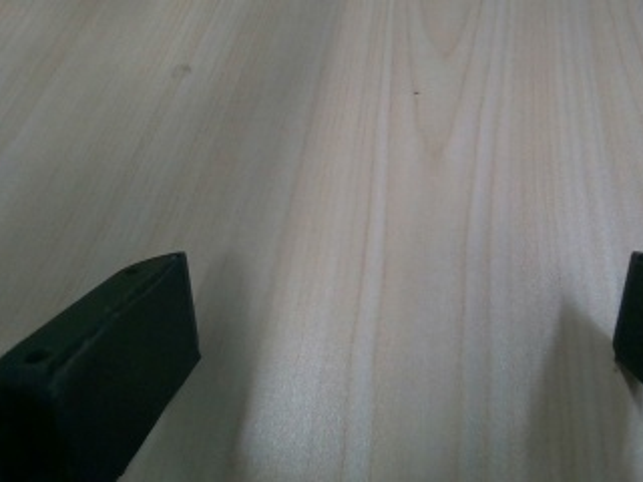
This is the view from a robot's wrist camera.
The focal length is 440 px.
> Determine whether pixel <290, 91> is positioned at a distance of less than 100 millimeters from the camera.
no
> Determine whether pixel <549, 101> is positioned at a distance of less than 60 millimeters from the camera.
no
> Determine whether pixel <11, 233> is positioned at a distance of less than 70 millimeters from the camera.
no
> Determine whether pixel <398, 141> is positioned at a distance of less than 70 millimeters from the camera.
no
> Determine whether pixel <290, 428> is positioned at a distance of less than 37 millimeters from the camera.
no
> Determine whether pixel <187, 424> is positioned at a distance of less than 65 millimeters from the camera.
no
